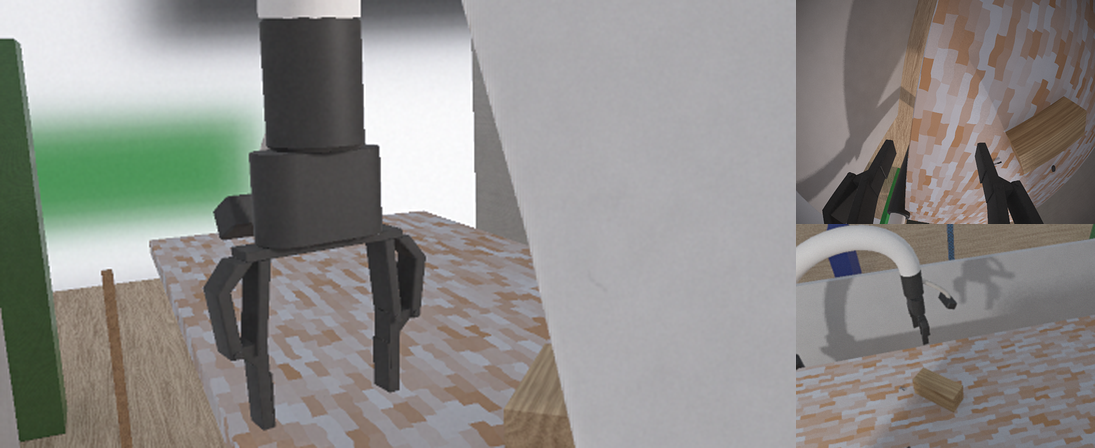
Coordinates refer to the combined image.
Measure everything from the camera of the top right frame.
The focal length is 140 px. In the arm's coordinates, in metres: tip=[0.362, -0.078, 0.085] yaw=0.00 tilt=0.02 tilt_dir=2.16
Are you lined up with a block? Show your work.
Block: pixel (1047, 133)
Going straight down, the gripper lands at: (939, 110)
Gap right in the image ~ 0.162 m
Gap up in the image ~ -0.007 m
Image right, in the arm's axes = (cos(yaw), sin(yaw)) = (cos(0.00), sin(0.00)) = (1.000, 0.000)
Image up, in the arm's axes = (-sin(yaw), cos(yaw)) = (0.000, 1.000)
Move = gap right * image right + gap up * image up = 0.162 * (1.000, 0.000) + (-0.007) * (0.000, 1.000) = (0.162, -0.007) m
Target = tip + move = (0.362, -0.078) + (0.162, -0.007) = (0.524, -0.085) m
Distance to move = sqrt(0.162**2 + (-0.007)**2) = 0.162 m
Lined up (within 0.02 m)? 0.162 >= 0.02, so no
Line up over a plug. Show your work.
Plug: pixel (1053, 168)
Going straight down, the gripper lands at: (939, 110)
Gap right in the image ~ 0.310 m
Gap up in the image ~ -0.162 m
Image right, in the arm's axes = (cos(yaw), sin(yaw)) = (cos(0.00), sin(0.00)) = (1.000, 0.000)
Image up, in the arm's axes = (-sin(yaw), cos(yaw)) = (0.000, 1.000)
Move = gap right * image right + gap up * image up = 0.310 * (1.000, 0.000) + (-0.162) * (0.000, 1.000) = (0.310, -0.162) m
Target = tip + move = (0.362, -0.078) + (0.310, -0.162) = (0.672, -0.240) m
Distance to move = sqrt(0.310**2 + (-0.162)**2) = 0.350 m
Lined up before the move (within 0.02 m)? 0.350 >= 0.02, so no
